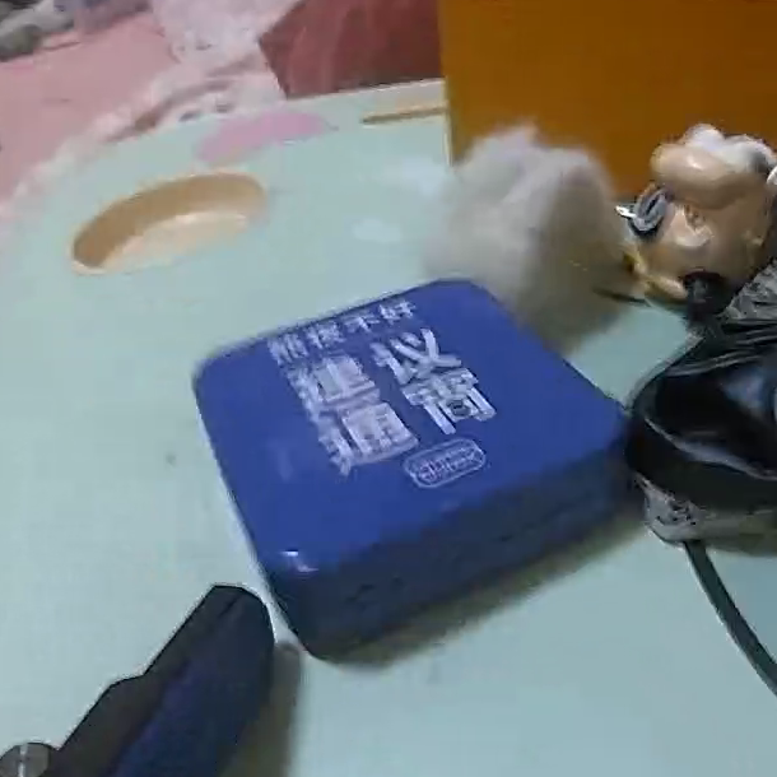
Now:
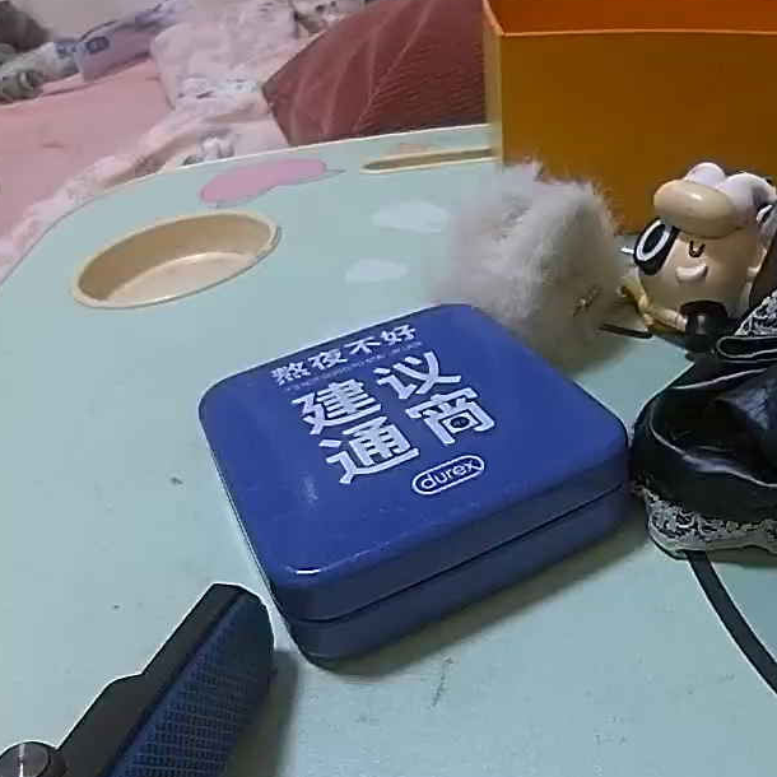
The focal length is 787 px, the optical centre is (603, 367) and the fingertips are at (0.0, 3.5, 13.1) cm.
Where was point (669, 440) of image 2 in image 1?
[664, 428]
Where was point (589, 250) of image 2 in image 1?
[586, 218]
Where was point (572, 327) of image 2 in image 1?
[569, 293]
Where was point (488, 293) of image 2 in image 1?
[484, 264]
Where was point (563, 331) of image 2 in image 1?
[559, 298]
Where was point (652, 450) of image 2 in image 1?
[648, 437]
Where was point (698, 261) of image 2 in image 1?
[698, 232]
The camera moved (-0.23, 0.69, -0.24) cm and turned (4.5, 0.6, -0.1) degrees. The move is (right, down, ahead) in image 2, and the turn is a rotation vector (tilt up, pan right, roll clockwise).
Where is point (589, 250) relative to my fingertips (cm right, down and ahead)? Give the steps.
Same point in image 1: (586, 218)
Lens distortion: small
Corrected for the turn = (586, 218) rotated by (-4.5, -0.6, 0.1) degrees = (578, 281)
Parallax in y = 281 − 250 = 31 px
Pixels from centre = 281 − 367 = -86 px
Depth = (focal length × move down − pixels from centre × move ahead) ÷ parallax = (787 × 0.69 − (-86) × (-0.24)) ÷ 31 = (543.03 − 20.64) ÷ 31 = 522.39 ÷ 31 = 16.9 cm
Right of the camera = (x − centre x) × depth ÷ focal length = (589 − 603) × 16.9 ÷ 787 = -0.3 cm
Down from the camera = (y − centre y) × depth ÷ focal length = (250 − 367) × 16.9 ÷ 787 = -2.5 cm
From the fingertips = (right, down, depth) − fingertips = (-0.3, -2.5, 16.9) − (0.0, 3.5, 13.1) = (-0.3, -6.0, 3.8) cm
Between the fingers? no
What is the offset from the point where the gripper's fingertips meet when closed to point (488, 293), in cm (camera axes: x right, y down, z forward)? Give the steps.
Same point in image 1: (484, 264)
Lens distortion: small
Corrected for the turn = (484, 264) rotated by (-4.5, -0.6, 0.1) degrees = (477, 326)
Parallax in y = 326 − 293 = 33 px
Pixels from centre = 326 − 367 = -41 px
Depth = (focal length × move down − pixels from centre × move ahead) ÷ parallax = (787 × 0.69 − (-41) × (-0.24)) ÷ 33 = (543.03 − 9.84) ÷ 33 = 533.19 ÷ 33 = 16.2 cm
Right of the camera = (x − centre x) × depth ÷ focal length = (488 − 603) × 16.2 ÷ 787 = -2.4 cm
Down from the camera = (y − centre y) × depth ÷ focal length = (293 − 367) × 16.2 ÷ 787 = -1.5 cm
From the fingertips = (right, down, depth) − fingertips = (-2.4, -1.5, 16.2) − (0.0, 3.5, 13.1) = (-2.4, -5.0, 3.1) cm
Between the fingers? no
